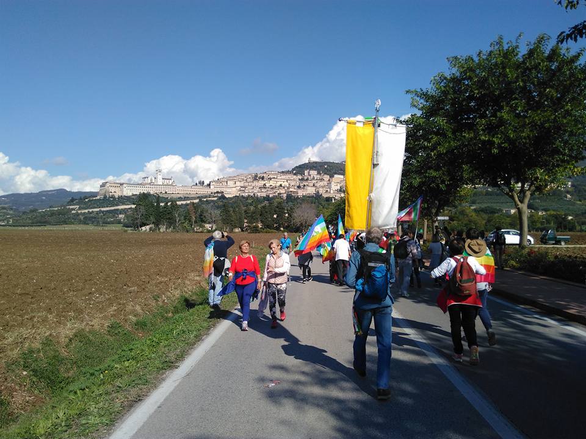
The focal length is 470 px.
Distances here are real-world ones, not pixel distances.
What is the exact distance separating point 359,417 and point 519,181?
1922 cm

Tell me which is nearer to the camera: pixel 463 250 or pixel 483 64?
pixel 463 250

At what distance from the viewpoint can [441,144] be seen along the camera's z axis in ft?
68.0

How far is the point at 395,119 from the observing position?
2836 cm

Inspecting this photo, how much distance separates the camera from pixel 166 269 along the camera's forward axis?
20.1m

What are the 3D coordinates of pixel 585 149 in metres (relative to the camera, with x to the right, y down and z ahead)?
(12.00, -2.87, 19.34)

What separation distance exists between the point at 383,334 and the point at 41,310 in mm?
8677

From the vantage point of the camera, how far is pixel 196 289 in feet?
49.2

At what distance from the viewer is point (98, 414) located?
4.38m

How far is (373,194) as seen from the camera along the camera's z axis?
7387mm

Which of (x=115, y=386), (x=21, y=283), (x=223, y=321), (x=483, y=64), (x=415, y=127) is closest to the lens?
(x=115, y=386)

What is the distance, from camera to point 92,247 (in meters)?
42.8

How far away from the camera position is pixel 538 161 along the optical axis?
19.5 metres

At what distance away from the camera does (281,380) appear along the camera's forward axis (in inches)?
211

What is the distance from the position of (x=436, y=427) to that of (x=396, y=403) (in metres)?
0.60

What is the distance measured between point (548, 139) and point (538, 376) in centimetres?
1557

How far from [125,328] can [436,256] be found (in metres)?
9.10

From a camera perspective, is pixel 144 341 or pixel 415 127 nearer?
pixel 144 341

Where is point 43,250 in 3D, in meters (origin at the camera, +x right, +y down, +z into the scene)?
(-19.46, 2.41, 36.75)

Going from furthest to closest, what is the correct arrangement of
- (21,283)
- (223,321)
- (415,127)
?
(415,127), (21,283), (223,321)

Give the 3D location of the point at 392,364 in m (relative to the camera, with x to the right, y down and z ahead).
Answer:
(1.28, 1.86, 6.05)

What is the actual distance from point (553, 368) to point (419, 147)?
835 inches
